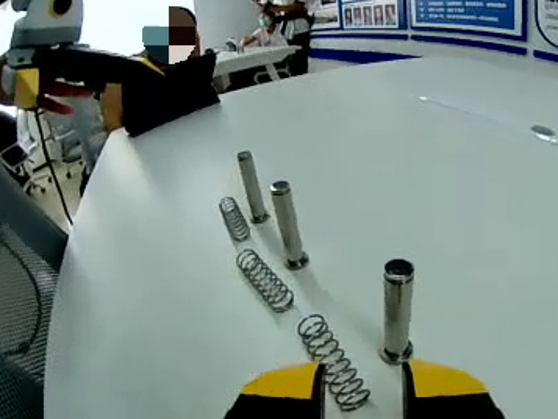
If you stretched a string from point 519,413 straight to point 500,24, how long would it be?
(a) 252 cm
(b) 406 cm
(a)
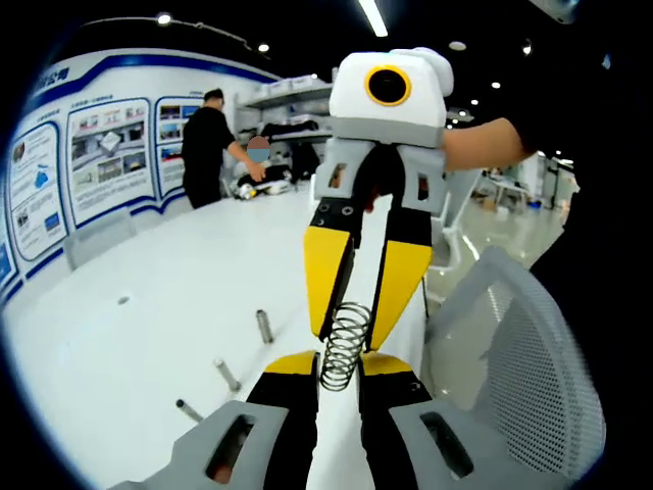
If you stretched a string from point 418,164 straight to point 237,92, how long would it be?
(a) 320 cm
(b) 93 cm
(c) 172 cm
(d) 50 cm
(a)
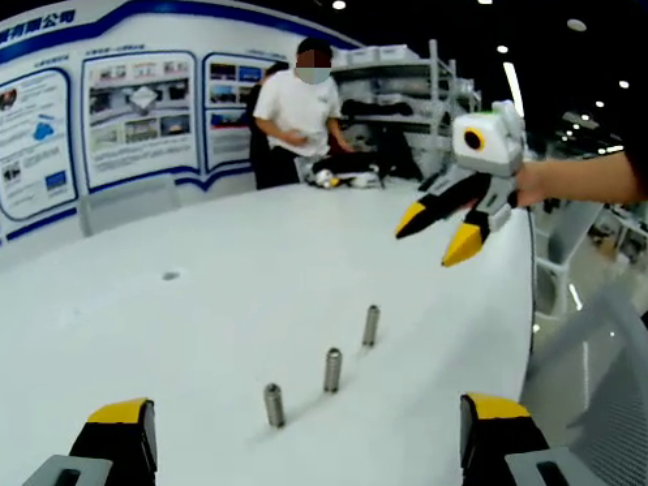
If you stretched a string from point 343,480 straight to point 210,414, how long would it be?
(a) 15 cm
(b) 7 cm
(a)
